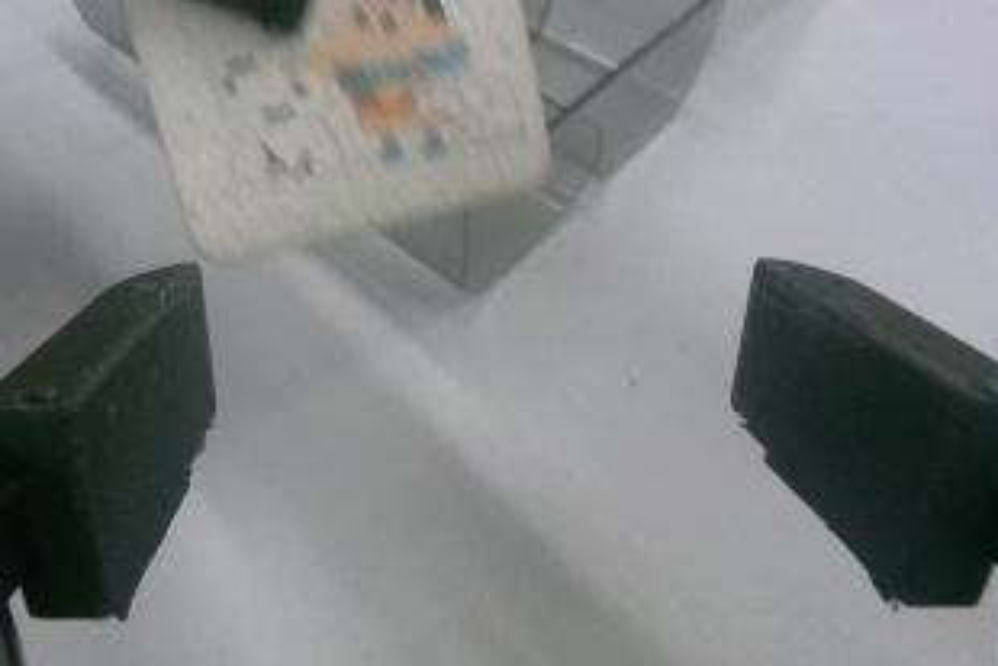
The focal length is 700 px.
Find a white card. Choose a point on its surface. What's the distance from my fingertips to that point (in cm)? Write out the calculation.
Where the fingertips would meet: at (479, 349), depth ≈ 11.2 cm
White card: at (346, 127), depth ≈ 10.4 cm
Ahead = object depth - fingertip depth = 10.4 - 11.2 = -0.8 cm
Right of the fingertips ≈ -2.0 cm
Down from the fingertips ≈ -3.3 cm
Total distance = √(ahead² + right² + down²) = √((-0.8)² + (-2.0)² + (-3.3)²) = 3.9 cm
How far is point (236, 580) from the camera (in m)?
0.147
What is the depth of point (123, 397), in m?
0.073
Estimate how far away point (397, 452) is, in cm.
16.5
